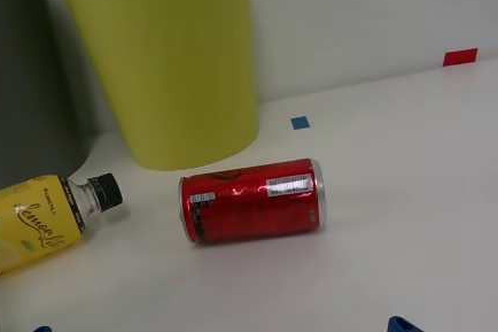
Measured from the camera, the red can is 32.0 cm away.
The estimated width of the red can is 5.2 cm.
Taking its longest dimension, the red can measures about 10.4 cm.
